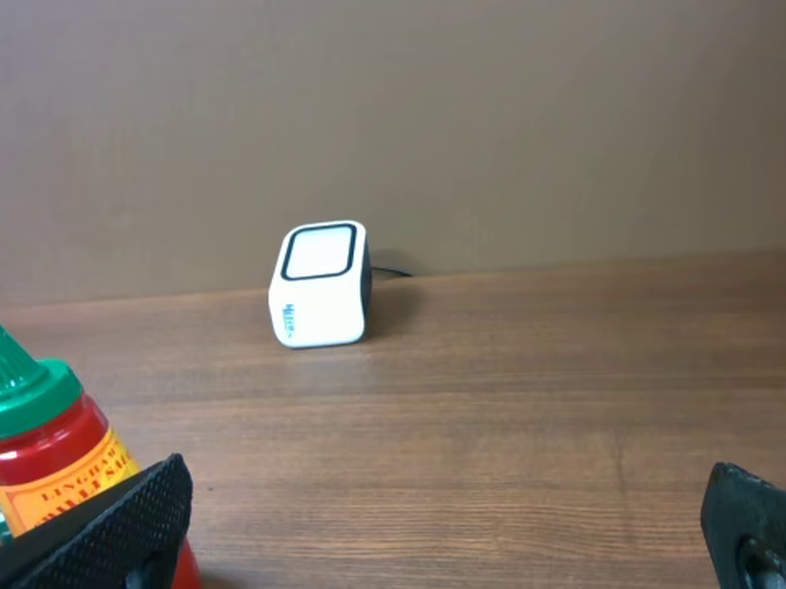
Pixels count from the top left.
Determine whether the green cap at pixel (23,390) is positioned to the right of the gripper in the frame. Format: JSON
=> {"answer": false}
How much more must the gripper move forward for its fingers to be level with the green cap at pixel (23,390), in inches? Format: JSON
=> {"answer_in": 3.8}
